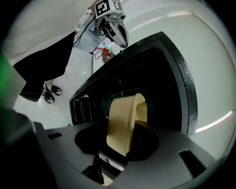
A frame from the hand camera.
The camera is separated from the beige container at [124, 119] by 3.1 inches.
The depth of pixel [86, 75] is 38.5 inches.
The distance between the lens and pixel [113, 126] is 3.5 inches.
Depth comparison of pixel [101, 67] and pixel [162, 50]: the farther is pixel [101, 67].
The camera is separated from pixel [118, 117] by 3.4 inches.
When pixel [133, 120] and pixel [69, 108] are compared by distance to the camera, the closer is pixel [133, 120].
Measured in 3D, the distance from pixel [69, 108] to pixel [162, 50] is 40.8 inches.
